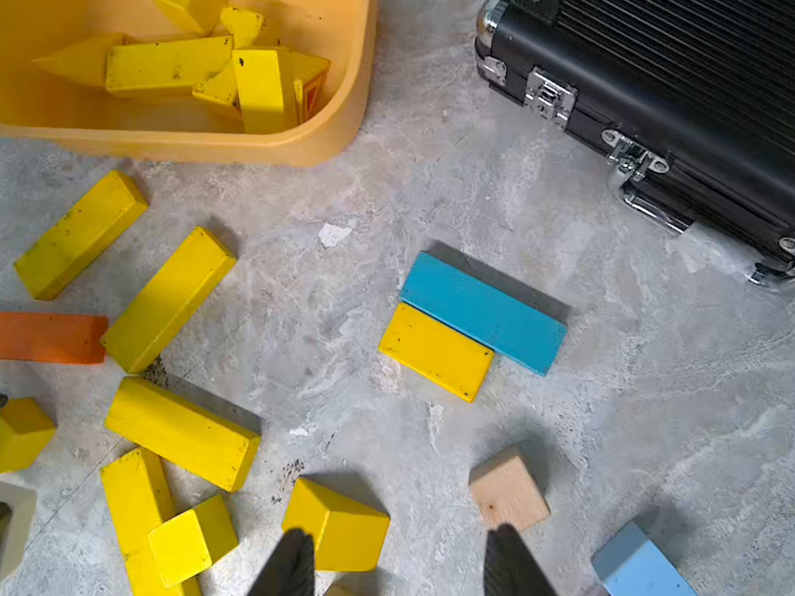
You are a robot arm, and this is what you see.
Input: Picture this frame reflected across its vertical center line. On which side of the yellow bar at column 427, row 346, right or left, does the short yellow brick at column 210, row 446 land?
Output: right
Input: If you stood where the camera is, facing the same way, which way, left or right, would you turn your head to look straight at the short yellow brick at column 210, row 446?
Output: left
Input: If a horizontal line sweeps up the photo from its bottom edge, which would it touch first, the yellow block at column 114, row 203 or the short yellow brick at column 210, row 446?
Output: the short yellow brick
